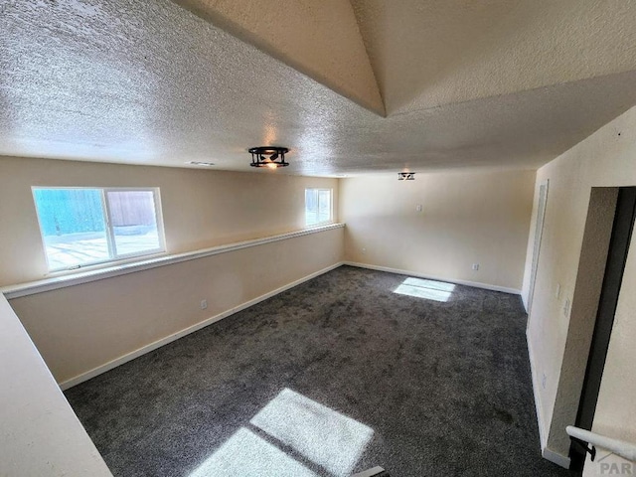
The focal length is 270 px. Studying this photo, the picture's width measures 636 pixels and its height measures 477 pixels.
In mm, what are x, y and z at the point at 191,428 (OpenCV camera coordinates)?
(-968, 1454, 2086)

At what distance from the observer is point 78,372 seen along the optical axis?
8.47ft

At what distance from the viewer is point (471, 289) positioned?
4.92 m

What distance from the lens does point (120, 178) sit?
2.88m

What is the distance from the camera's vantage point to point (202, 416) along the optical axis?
220 centimetres

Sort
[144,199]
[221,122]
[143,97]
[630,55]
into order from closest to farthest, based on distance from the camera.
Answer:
[630,55], [143,97], [221,122], [144,199]

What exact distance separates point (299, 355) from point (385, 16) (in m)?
2.99

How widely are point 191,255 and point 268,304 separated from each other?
150 cm

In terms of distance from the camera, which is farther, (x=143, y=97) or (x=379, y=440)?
(x=379, y=440)

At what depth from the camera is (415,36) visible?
0.74 metres

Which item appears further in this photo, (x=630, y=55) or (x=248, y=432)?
(x=248, y=432)

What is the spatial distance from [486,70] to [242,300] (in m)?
4.04

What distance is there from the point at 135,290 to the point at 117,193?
106 centimetres

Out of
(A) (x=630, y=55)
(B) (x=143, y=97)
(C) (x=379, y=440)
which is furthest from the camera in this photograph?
(C) (x=379, y=440)

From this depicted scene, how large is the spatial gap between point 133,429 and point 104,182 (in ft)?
7.46

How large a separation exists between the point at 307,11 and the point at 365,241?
5743mm

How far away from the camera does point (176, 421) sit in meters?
2.15

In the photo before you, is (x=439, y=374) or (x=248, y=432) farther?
(x=439, y=374)

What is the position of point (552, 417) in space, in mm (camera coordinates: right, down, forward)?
(1579, 1210, 1842)

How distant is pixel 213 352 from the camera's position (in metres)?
3.07

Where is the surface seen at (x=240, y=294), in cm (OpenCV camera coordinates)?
(-117, 85, 413)

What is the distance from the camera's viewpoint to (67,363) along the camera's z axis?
251 cm

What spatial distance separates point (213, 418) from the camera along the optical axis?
218 cm
